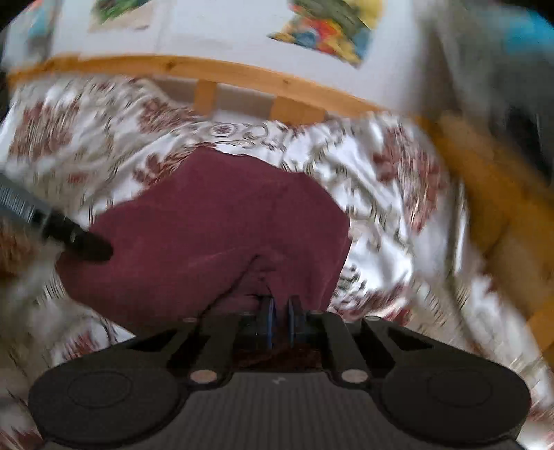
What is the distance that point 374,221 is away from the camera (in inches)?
12.08

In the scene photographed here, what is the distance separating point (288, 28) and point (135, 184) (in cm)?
51.1

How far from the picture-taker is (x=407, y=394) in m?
0.046

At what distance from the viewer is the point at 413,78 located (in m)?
0.501

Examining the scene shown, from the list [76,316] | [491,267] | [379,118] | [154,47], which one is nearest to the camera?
[76,316]

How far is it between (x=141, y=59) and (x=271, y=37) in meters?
0.329

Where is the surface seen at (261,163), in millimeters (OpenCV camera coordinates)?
(-25, -100, 326)

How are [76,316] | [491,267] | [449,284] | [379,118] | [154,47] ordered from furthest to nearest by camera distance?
[154,47] → [379,118] → [491,267] → [449,284] → [76,316]

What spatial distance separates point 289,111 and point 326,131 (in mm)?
124

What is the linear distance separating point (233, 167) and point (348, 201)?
154 mm

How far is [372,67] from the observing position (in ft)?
1.656

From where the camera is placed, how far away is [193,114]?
1.652 ft

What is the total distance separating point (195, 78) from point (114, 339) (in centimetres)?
56.4

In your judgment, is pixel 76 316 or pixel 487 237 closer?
pixel 76 316

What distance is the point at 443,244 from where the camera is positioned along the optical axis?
31.6cm

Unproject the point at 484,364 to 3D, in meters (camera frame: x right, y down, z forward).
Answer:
(0.057, 0.034, 0.048)

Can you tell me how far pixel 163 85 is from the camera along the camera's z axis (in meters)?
0.513

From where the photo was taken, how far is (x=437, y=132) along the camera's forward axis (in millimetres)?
496

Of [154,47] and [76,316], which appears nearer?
[76,316]

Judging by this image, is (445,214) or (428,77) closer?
(445,214)

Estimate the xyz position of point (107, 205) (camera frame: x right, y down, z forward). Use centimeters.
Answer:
(-22.9, -4.7, 28.4)

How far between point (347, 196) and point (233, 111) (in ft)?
1.292

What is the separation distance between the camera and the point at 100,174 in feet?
1.044
